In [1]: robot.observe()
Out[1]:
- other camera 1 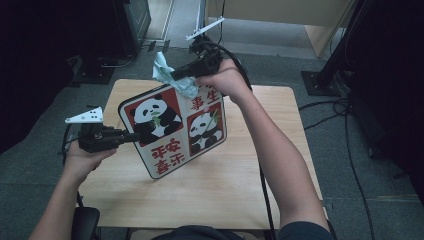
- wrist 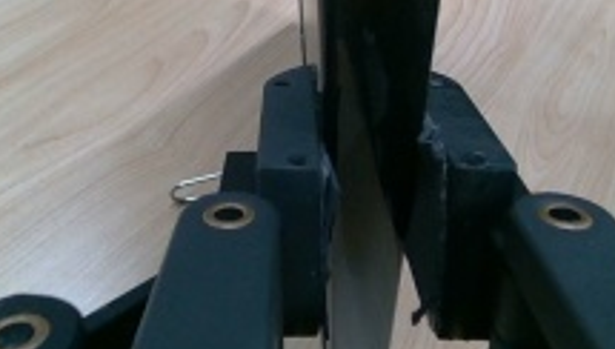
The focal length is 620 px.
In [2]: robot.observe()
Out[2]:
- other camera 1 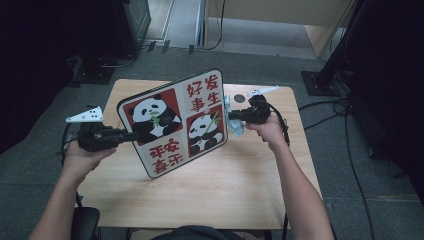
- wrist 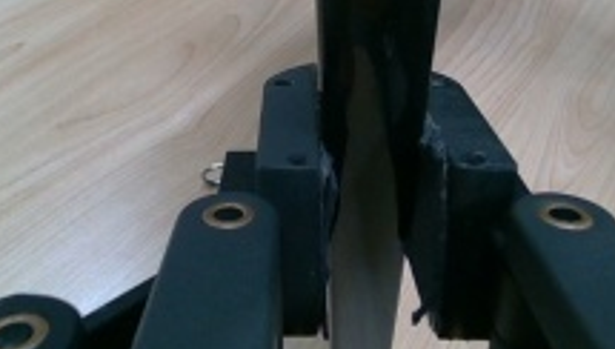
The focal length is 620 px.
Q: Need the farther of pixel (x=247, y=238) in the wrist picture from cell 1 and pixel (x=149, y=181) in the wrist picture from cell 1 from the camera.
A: pixel (x=149, y=181) in the wrist picture from cell 1
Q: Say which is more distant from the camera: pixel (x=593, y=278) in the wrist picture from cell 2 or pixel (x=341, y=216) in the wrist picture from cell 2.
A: pixel (x=341, y=216) in the wrist picture from cell 2
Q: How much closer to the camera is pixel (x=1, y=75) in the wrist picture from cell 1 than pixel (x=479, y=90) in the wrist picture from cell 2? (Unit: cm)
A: 8.9
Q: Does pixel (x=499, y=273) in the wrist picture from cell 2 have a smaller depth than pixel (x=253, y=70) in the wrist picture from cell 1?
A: Yes.
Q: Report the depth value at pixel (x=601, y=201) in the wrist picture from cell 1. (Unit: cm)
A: 40.1
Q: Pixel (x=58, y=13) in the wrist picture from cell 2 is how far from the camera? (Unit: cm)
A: 35.3
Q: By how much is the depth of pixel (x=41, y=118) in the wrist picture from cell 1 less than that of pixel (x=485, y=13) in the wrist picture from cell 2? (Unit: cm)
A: 15.5
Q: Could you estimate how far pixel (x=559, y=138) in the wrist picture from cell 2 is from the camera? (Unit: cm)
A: 41.0
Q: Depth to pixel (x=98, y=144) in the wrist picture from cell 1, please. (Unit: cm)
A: 31.9
